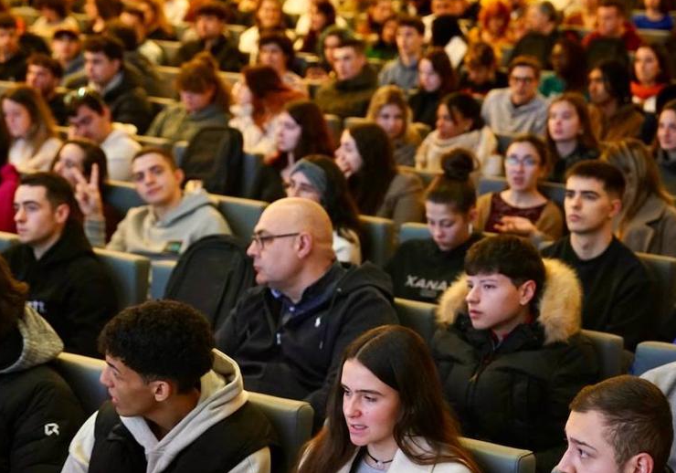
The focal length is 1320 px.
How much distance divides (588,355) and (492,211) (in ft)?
5.68

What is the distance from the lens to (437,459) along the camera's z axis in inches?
95.4

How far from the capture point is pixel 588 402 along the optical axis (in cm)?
216

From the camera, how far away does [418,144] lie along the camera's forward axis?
6052mm

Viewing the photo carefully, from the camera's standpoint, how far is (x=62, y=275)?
395 cm

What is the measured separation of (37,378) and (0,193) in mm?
2269

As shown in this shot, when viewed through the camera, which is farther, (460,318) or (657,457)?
(460,318)

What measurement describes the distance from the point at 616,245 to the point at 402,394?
1646 millimetres

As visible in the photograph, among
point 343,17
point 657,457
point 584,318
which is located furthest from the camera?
point 343,17

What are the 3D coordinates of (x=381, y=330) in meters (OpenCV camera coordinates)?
(0.08, 0.18, 2.54)

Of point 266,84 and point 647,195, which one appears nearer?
point 647,195

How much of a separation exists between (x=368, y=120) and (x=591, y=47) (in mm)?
2513

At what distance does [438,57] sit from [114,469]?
4284 millimetres

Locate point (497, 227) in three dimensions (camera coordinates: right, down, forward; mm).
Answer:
(571, -31, 4690)

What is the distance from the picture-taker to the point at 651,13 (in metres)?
8.63

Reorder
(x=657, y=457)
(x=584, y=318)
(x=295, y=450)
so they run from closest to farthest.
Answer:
(x=657, y=457) < (x=295, y=450) < (x=584, y=318)

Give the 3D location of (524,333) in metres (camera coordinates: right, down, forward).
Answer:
(0.44, 0.23, 3.09)

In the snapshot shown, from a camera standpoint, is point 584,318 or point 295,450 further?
point 584,318

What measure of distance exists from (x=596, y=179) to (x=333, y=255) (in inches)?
34.3

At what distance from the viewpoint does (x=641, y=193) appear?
4.57m

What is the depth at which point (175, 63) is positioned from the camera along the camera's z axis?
8276mm

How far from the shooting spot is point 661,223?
4510 millimetres

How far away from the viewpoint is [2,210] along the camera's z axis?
5.04 m
